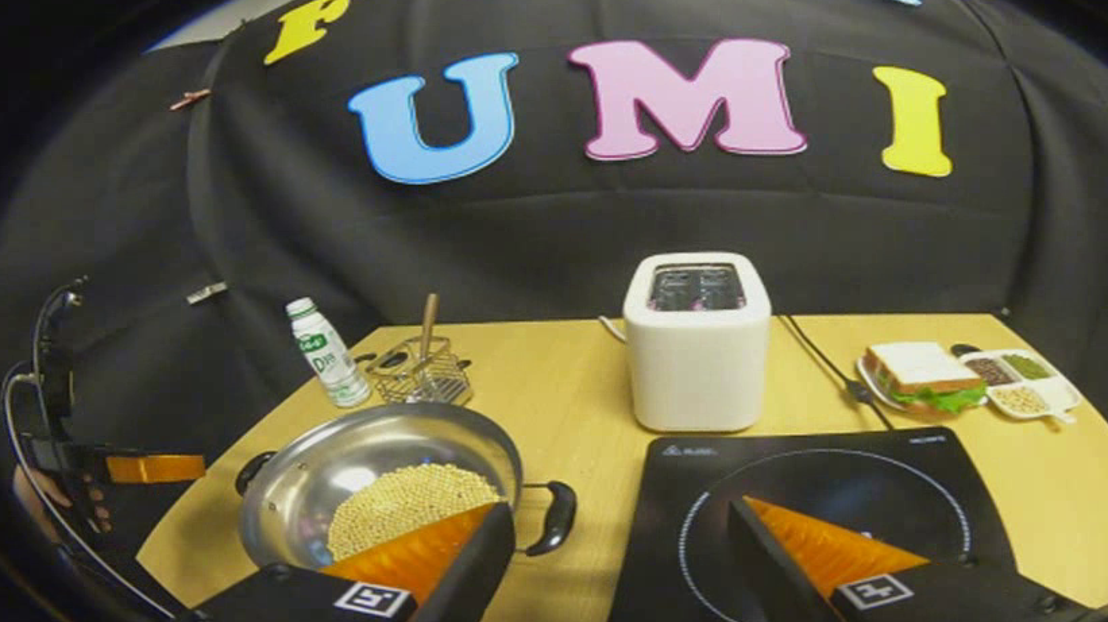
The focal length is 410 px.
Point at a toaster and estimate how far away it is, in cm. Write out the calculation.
Location: (697, 339)
Edges: (625, 342), (768, 342)
Apparent size = 768 - 625 = 143 px
Actual size ≈ 12.0 cm
Depth = focal length * actual size / apparent size = 410 * 12.0 / 143 = 34.4 cm
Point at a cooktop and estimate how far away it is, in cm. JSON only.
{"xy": [713, 574], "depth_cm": 21.3}
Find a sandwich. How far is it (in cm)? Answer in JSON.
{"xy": [921, 377], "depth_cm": 33.2}
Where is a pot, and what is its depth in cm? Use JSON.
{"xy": [377, 489], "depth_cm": 32.5}
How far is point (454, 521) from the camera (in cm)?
12.4
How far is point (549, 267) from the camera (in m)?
0.74
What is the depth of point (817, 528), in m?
0.11
